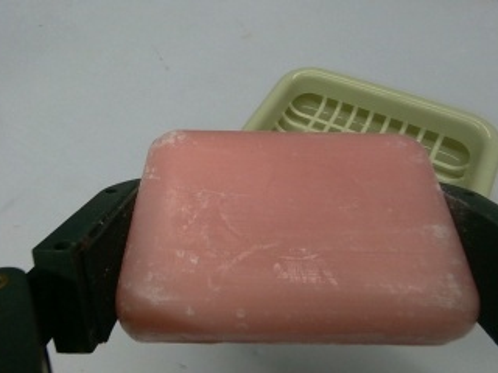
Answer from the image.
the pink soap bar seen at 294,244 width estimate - 5.0 cm
